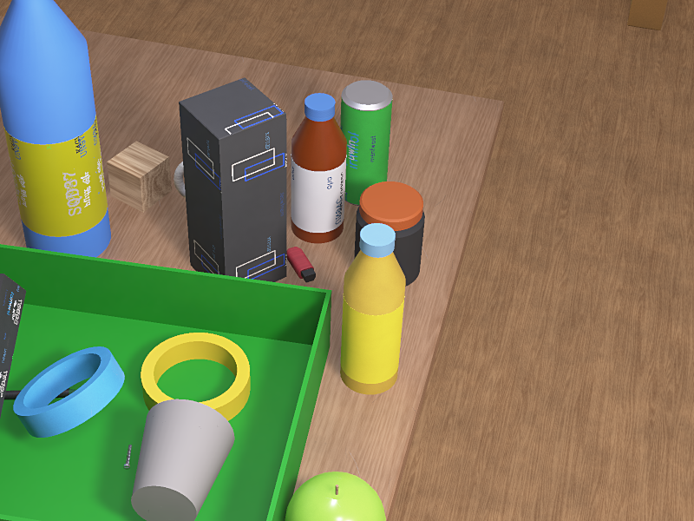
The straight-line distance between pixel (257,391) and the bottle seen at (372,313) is 0.145 meters.
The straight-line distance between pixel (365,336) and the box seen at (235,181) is 0.188 meters.
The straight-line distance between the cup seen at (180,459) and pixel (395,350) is 0.234 meters.
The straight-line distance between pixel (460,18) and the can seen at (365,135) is 1.619 meters.
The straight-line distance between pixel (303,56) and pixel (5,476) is 1.755 meters.
